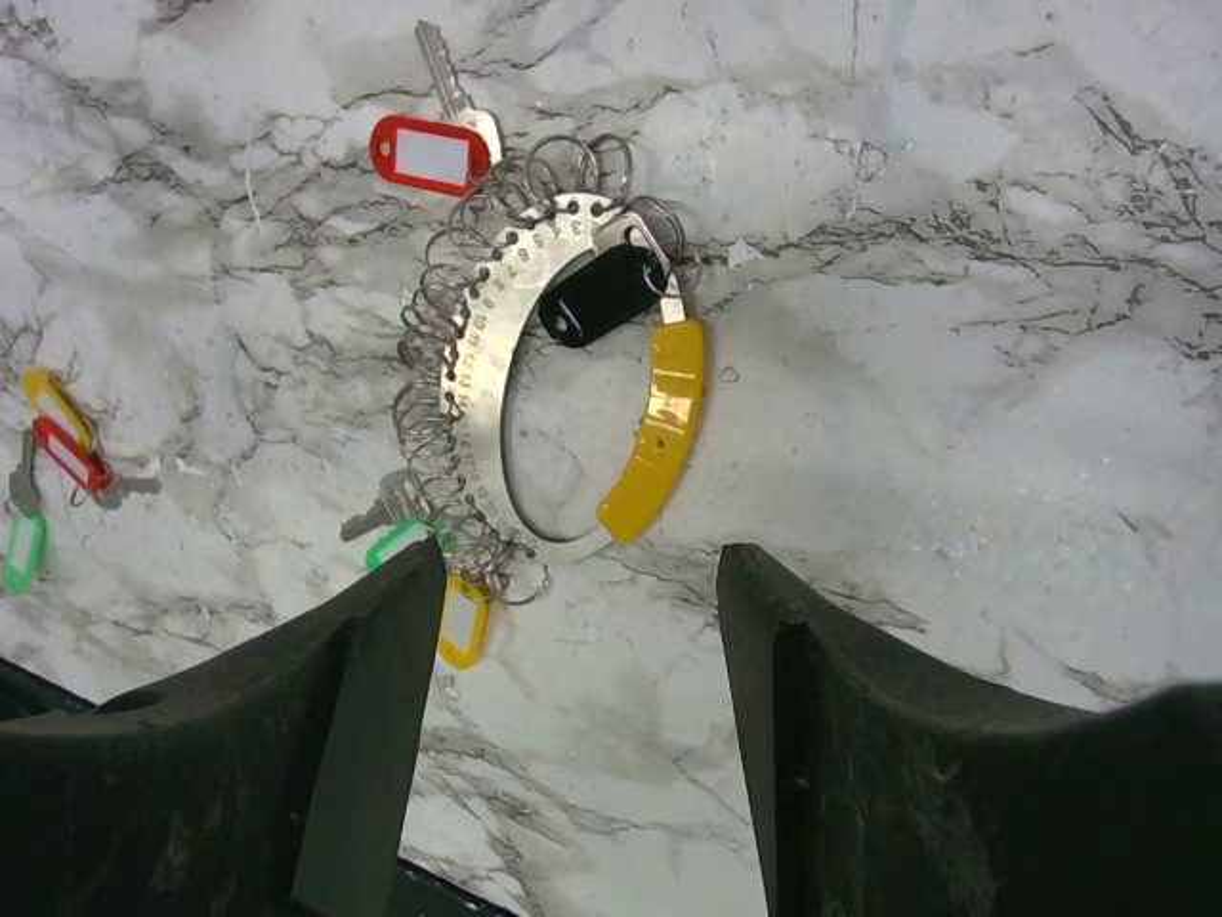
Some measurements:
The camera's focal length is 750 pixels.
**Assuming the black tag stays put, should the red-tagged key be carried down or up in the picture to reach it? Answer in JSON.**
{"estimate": "down"}

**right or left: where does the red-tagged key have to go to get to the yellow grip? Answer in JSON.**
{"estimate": "right"}

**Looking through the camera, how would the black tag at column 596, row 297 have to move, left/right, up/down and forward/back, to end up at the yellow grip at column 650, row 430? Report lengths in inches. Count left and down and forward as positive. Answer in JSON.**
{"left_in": -0.7, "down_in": 1.6, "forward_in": 0.4}

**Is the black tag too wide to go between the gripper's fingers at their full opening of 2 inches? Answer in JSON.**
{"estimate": false}

